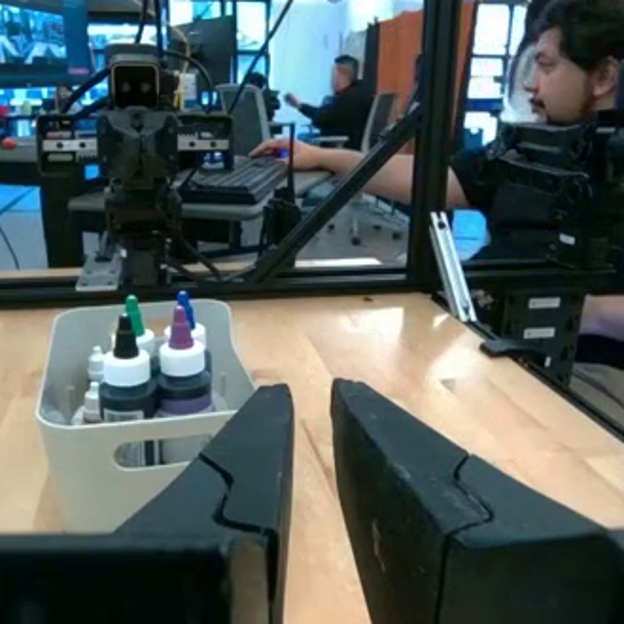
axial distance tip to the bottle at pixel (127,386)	23.2cm.
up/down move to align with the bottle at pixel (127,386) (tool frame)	12.6cm down.
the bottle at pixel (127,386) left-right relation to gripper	Left.
